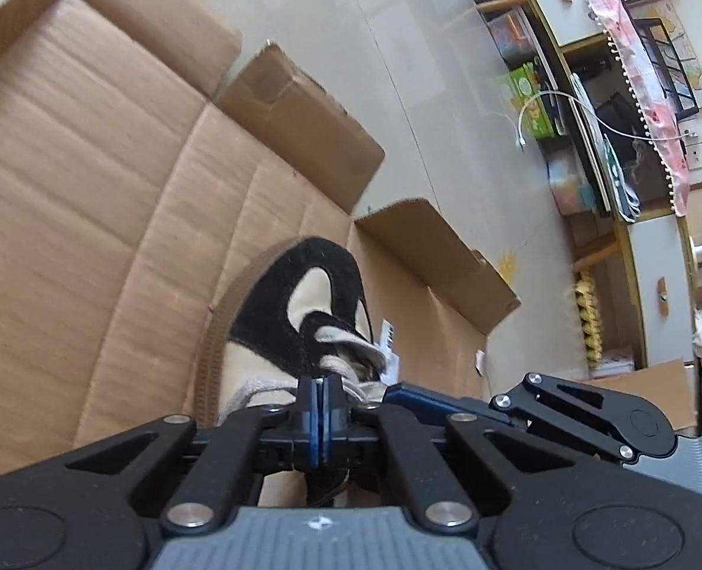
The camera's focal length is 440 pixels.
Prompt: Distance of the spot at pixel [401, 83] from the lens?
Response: 51.7 centimeters.

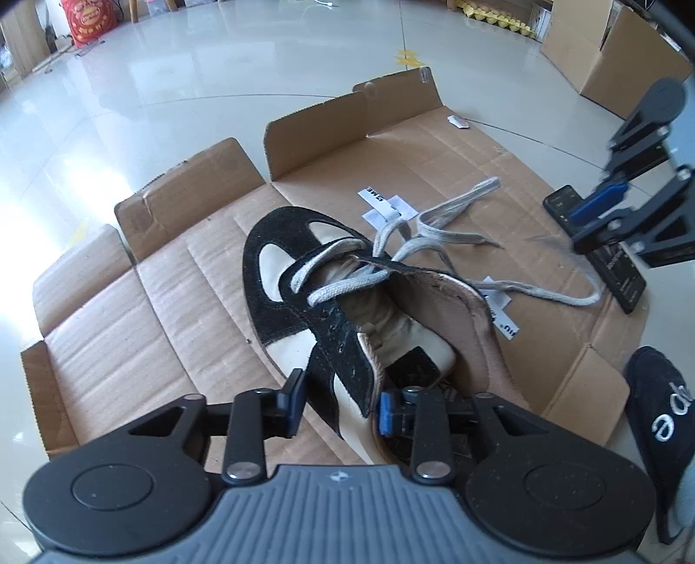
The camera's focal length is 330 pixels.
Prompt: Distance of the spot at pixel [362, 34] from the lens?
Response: 53.3 centimeters.

